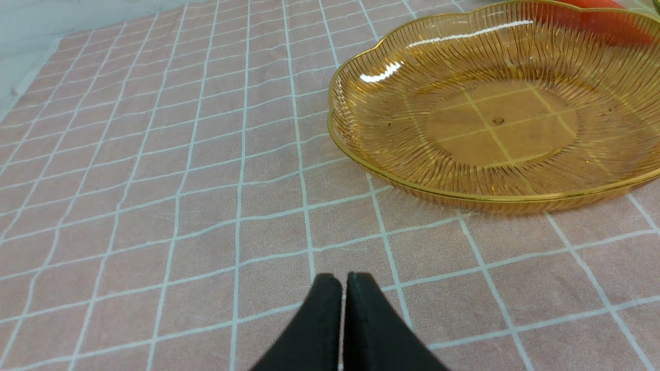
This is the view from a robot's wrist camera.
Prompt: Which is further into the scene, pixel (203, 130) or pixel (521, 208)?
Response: Pixel (203, 130) is further.

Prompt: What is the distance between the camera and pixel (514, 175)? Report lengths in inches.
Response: 11.8 inches.

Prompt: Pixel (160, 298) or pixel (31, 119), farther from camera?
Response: That would be pixel (31, 119).

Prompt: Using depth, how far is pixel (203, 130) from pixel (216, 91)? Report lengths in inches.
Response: approx 2.6 inches

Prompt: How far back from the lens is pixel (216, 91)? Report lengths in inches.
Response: Maybe 18.3 inches.

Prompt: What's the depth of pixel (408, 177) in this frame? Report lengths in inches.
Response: Pixel (408, 177) sits about 12.4 inches away.

